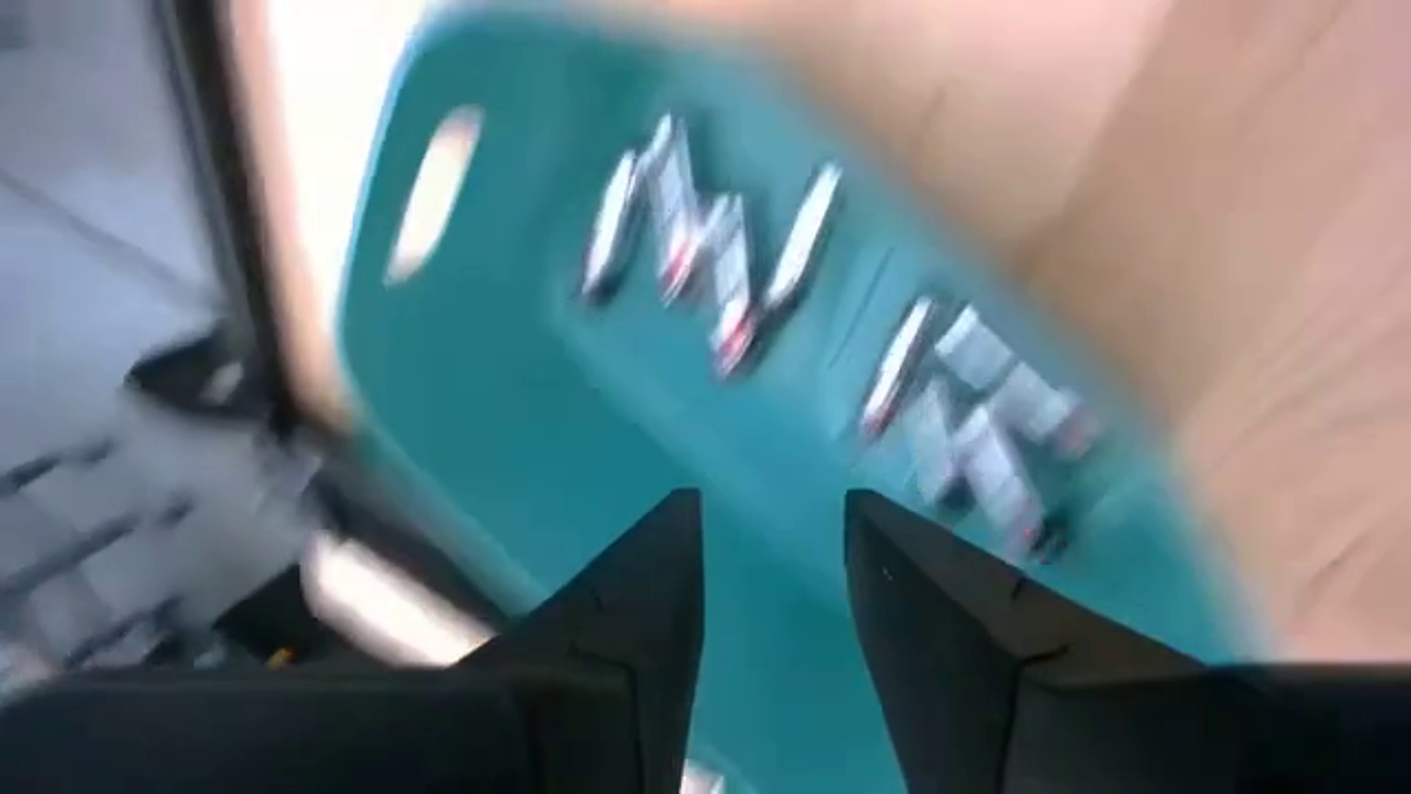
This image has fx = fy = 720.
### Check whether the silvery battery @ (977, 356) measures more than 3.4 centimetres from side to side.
no

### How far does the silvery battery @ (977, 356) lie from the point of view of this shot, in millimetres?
Its depth is about 190 millimetres.

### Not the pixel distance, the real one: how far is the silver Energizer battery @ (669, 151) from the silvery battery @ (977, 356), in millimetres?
Approximately 101 millimetres.

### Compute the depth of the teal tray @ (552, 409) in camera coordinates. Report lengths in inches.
Estimated at 9.3 inches.

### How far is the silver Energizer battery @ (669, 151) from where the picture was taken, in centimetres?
Looks like 19.9 centimetres.

